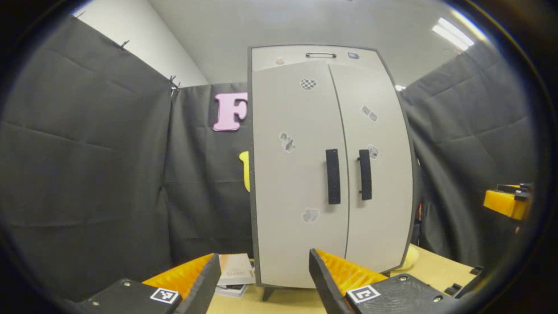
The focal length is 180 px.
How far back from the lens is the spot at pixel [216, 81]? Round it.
334 centimetres
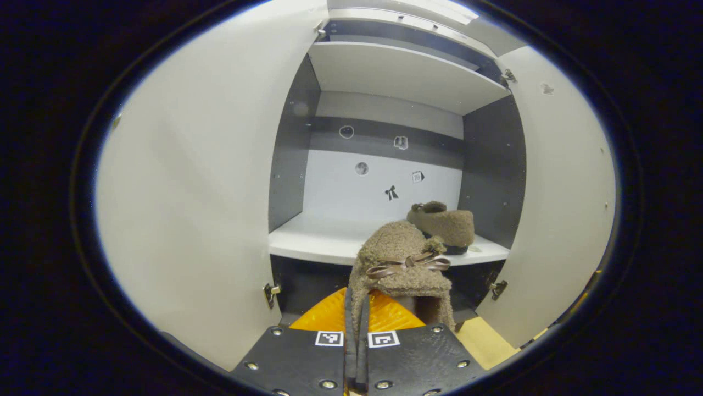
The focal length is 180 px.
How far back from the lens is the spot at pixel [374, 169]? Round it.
50 centimetres
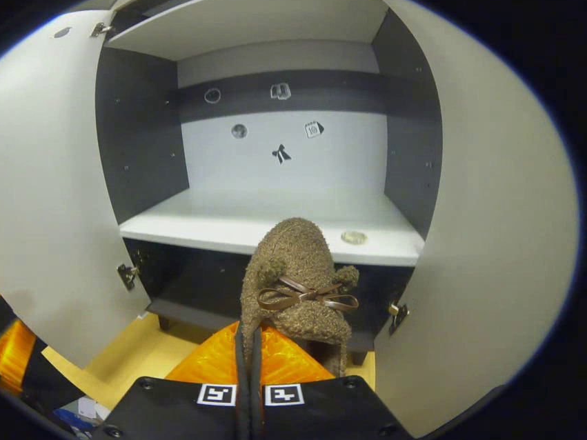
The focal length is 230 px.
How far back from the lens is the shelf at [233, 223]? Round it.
33 centimetres
